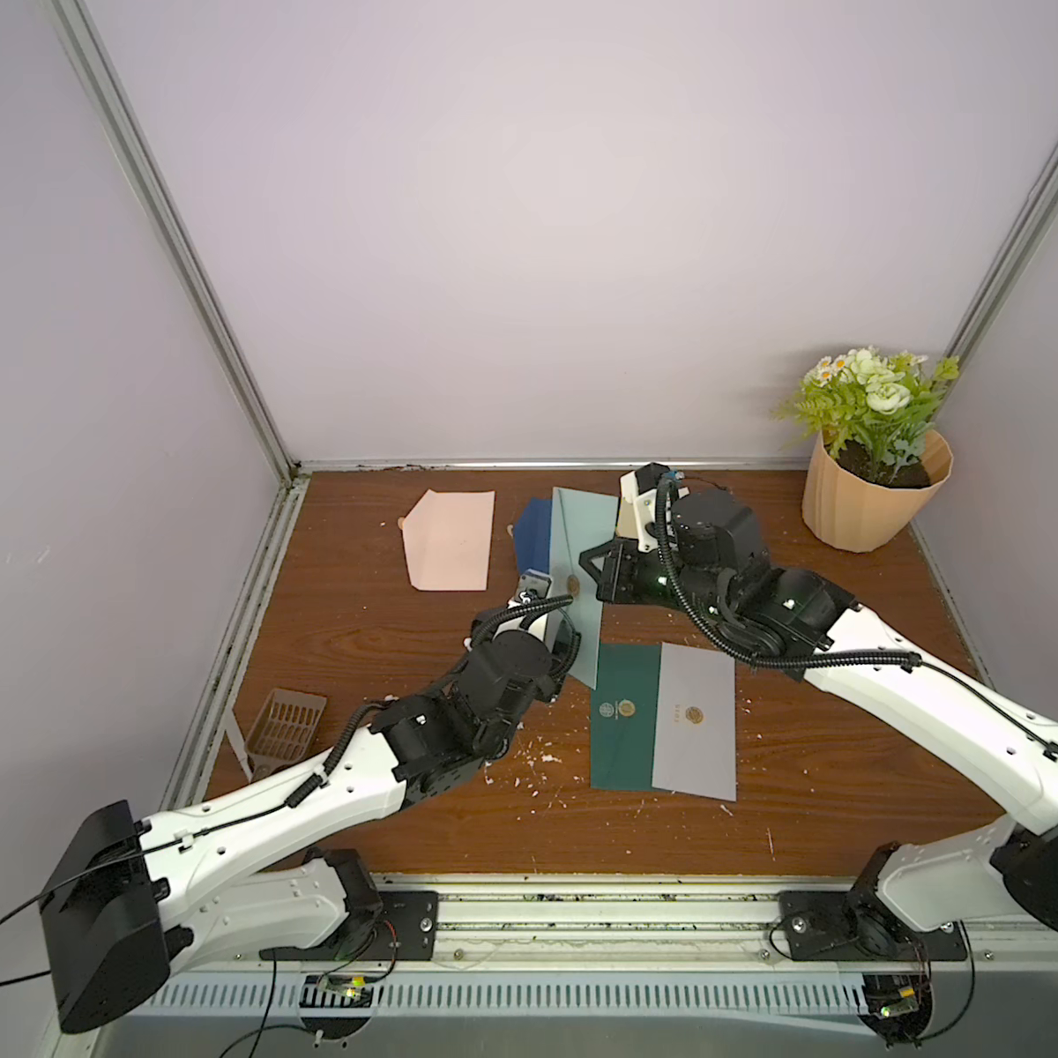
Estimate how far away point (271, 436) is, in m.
1.182
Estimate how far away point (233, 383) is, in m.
1.082
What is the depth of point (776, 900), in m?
0.777
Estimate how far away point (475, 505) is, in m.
1.169
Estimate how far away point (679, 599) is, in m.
0.546
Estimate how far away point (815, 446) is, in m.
1.055
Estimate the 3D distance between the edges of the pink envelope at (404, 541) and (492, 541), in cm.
15.4
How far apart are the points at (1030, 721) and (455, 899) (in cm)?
65.3
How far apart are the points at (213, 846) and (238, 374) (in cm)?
84.4
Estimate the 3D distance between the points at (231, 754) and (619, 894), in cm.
55.6
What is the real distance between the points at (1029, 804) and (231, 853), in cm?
53.9
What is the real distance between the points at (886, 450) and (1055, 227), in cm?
35.7
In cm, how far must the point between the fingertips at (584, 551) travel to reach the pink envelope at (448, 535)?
45.8
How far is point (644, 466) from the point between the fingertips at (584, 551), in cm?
12.6
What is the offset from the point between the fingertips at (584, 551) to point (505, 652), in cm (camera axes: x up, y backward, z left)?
-8.2, 16.2, 7.7
